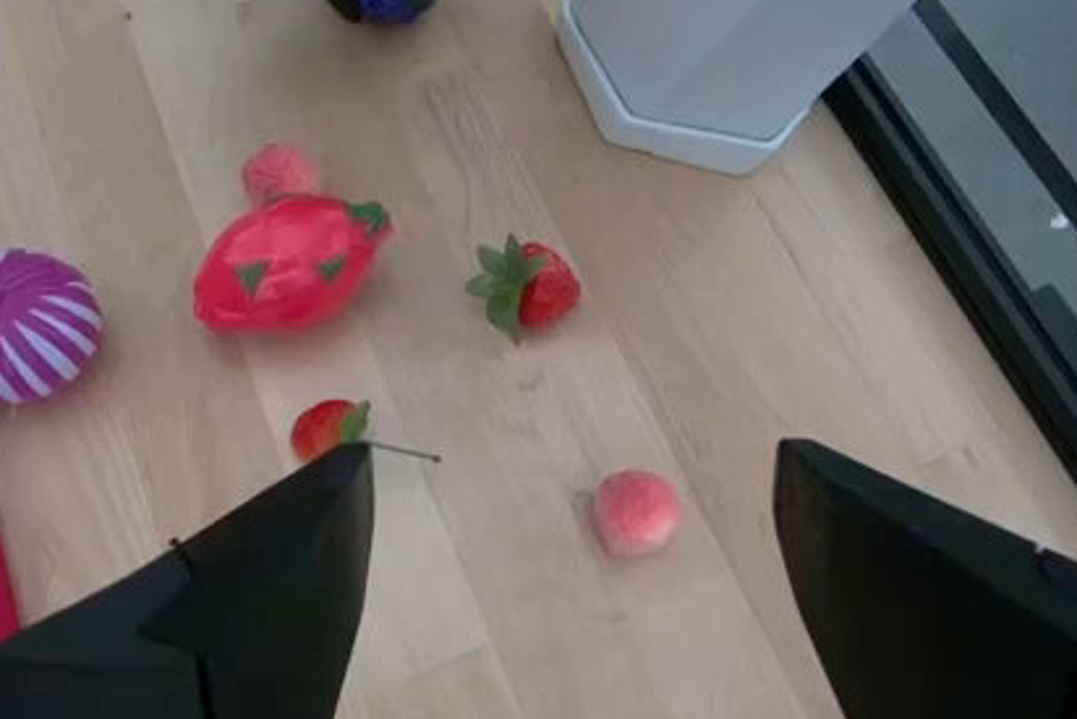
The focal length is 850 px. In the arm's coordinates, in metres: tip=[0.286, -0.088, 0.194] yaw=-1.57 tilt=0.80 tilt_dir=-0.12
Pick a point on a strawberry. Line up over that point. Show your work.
Strawberry: pixel (529, 286)
Going straight down, the gripper lands at: (451, 631)
Error right in the image ≈ 0.025 m
Error up in the image ≈ 0.123 m
Image right, in the arm's axes = (cos(yaw), sin(yaw)) = (cos(-1.57), sin(-1.57)) = (0.001, -1.000)
Image up, in the arm's axes = (-sin(yaw), cos(yaw)) = (1.000, 0.001)
Move = error right * image right + error up * image up = 0.025 * (0.001, -1.000) + 0.123 * (1.000, 0.001) = (0.123, -0.025) m
New position = tip + move = (0.286, -0.088) + (0.123, -0.025) = (0.409, -0.113) m
Distance to move = sqrt(0.123^2 + (-0.025)^2) = 0.126 m
Lined up before moving (within 0.02 m)? 0.126 >= 0.02, so no
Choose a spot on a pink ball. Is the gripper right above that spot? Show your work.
Pink ball: pixel (639, 511)
Going straight down, the gripper lands at: (451, 631)
Error right in the image ≈ 0.065 m
Error up in the image ≈ 0.040 m
Image right, in the arm's axes = (cos(yaw), sin(yaw)) = (cos(-1.57), sin(-1.57)) = (0.001, -1.000)
Image up, in the arm's axes = (-sin(yaw), cos(yaw)) = (1.000, 0.001)
Move = error right * image right + error up * image up = 0.065 * (0.001, -1.000) + 0.040 * (1.000, 0.001) = (0.040, -0.065) m
New position = tip + move = (0.286, -0.088) + (0.040, -0.065) = (0.326, -0.153) m
Distance to move = sqrt(0.040^2 + (-0.065)^2) = 0.076 m
Lined up (within 0.02 m)? 0.076 >= 0.02, so no
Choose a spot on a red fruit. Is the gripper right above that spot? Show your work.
Red fruit: pixel (333, 422)
Going straight down, the gripper lands at: (451, 631)
Error right in the image ≈ -0.045 m
Error up in the image ≈ 0.069 m
Image right, in the arm's axes = (cos(yaw), sin(yaw)) = (cos(-1.57), sin(-1.57)) = (0.001, -1.000)
Image up, in the arm's axes = (-sin(yaw), cos(yaw)) = (1.000, 0.001)
Move = error right * image right + error up * image up = -0.045 * (0.001, -1.000) + 0.069 * (1.000, 0.001) = (0.069, 0.045) m
New position = tip + move = (0.286, -0.088) + (0.069, 0.045) = (0.355, -0.043) m
Distance to move = sqrt(0.069^2 + 0.045^2) = 0.082 m
Lined up (within 0.02 m)? 0.082 >= 0.02, so no
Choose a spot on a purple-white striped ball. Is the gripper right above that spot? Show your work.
Purple-white striped ball: pixel (11, 315)
Going straight down, the gripper lands at: (451, 631)
Error right in the image ≈ -0.150 m
Error up in the image ≈ 0.092 m
Image right, in the arm's axes = (cos(yaw), sin(yaw)) = (cos(-1.57), sin(-1.57)) = (0.001, -1.000)
Image up, in the arm's axes = (-sin(yaw), cos(yaw)) = (1.000, 0.001)
Move = error right * image right + error up * image up = -0.150 * (0.001, -1.000) + 0.092 * (1.000, 0.001) = (0.092, 0.150) m
New position = tip + move = (0.286, -0.088) + (0.092, 0.150) = (0.378, 0.062) m
Distance to move = sqrt(0.092^2 + 0.150^2) = 0.176 m
Lined up (within 0.02 m)? 0.176 >= 0.02, so no
